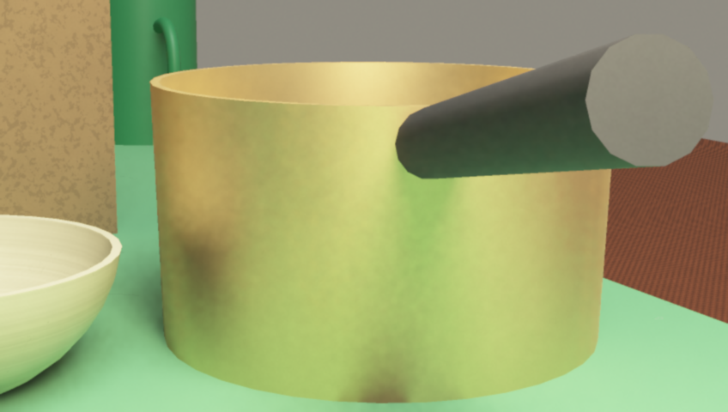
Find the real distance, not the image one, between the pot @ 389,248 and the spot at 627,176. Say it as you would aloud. Four hundred eighty-nine centimetres
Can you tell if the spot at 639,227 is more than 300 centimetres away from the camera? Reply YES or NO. YES
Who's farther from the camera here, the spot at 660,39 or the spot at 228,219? The spot at 228,219
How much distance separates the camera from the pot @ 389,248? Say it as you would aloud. Thirty-seven centimetres
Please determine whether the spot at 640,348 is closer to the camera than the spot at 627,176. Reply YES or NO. YES
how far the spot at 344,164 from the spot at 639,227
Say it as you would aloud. Three hundred eighty-seven centimetres
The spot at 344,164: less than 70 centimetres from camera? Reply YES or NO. YES
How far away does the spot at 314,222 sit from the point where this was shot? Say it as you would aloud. Thirty-seven centimetres
